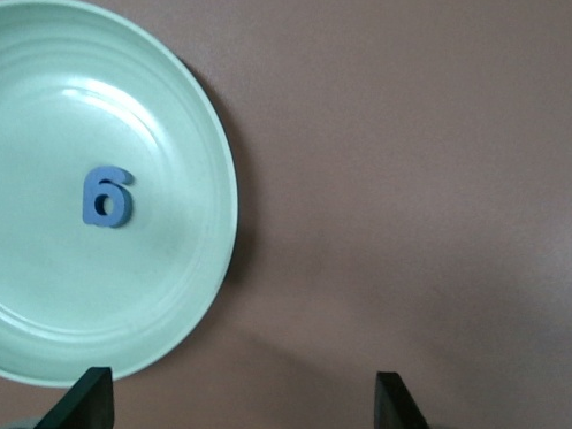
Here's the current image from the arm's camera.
the surface at 502,27 camera range (m)	0.231
distance from camera to the surface at 376,83 (m)	0.237
depth reading for the surface at 475,242 (m)	0.243
